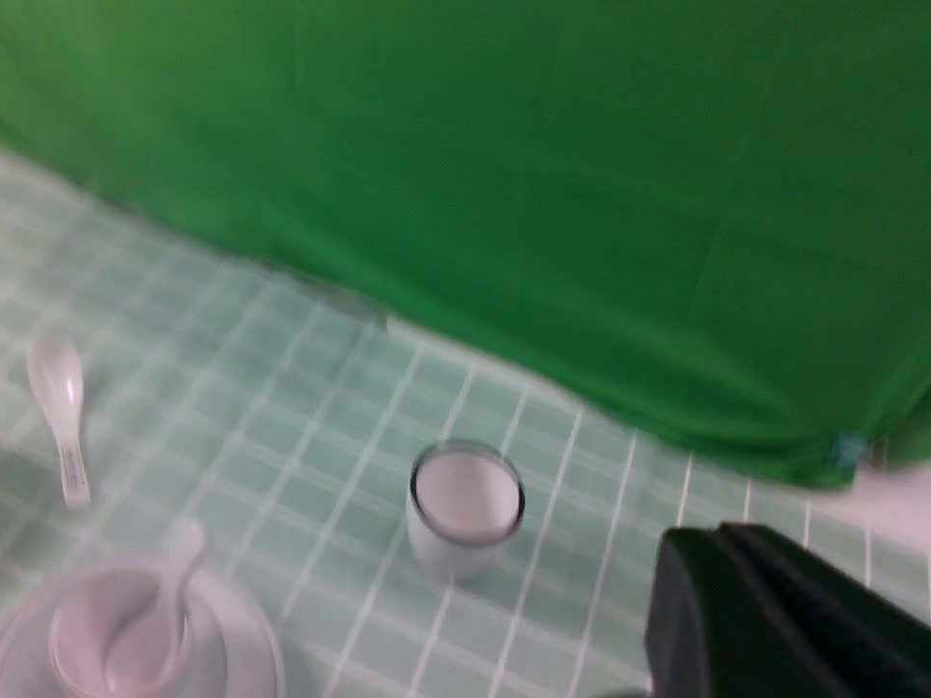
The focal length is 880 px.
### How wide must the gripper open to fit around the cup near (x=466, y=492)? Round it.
7cm.

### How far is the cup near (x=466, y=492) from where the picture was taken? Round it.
60cm.

